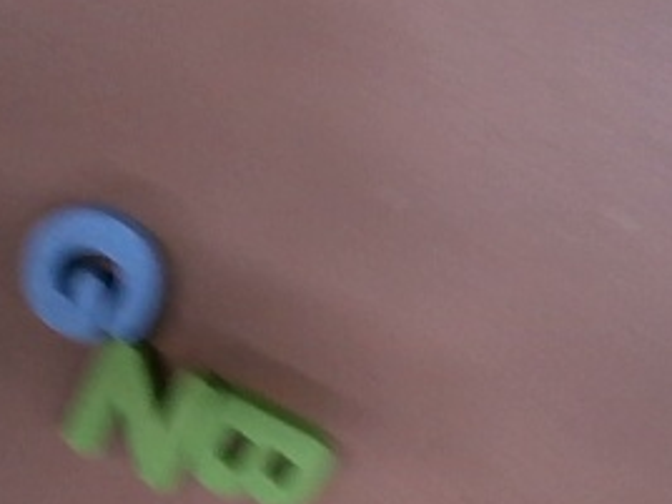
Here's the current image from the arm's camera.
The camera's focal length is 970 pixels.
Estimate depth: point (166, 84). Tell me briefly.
The camera is 22.2 centimeters from point (166, 84).

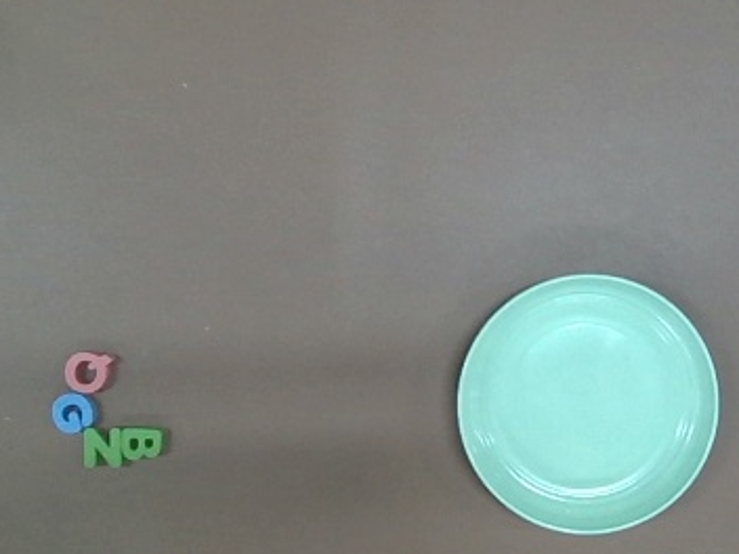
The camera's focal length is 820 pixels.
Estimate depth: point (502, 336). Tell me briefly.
The camera is 61.7 centimeters from point (502, 336).

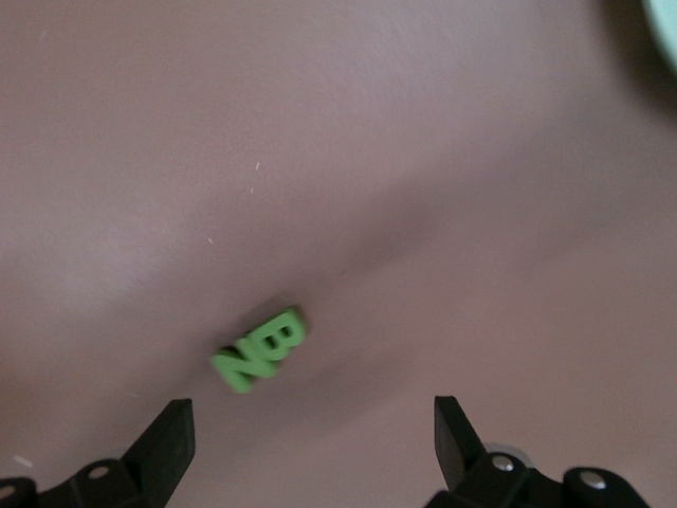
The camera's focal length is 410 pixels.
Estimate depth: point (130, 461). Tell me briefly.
The camera is 11.3 centimeters from point (130, 461).

